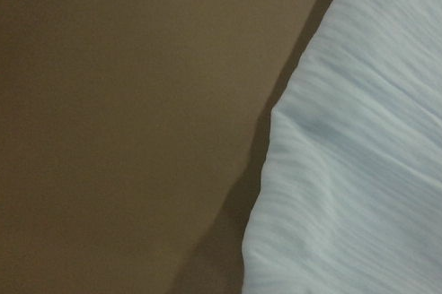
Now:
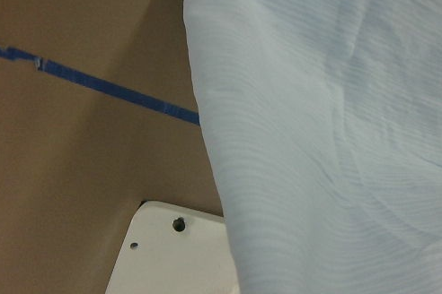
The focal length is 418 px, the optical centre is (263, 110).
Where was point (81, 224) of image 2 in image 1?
out of view
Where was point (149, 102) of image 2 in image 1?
out of view
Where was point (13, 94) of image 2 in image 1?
out of view
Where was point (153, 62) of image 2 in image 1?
out of view
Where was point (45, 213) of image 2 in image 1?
out of view
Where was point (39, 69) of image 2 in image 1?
out of view
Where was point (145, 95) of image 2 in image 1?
out of view
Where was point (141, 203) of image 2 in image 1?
out of view
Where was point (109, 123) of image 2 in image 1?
out of view
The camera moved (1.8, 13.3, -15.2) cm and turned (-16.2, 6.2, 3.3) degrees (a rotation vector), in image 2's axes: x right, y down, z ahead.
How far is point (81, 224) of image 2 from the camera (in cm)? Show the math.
Match in image 1: out of view, so can't triangulate
Depth ~ 36.7 cm
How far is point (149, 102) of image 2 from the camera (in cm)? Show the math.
Match in image 1: out of view, so can't triangulate
Depth ~ 35.8 cm
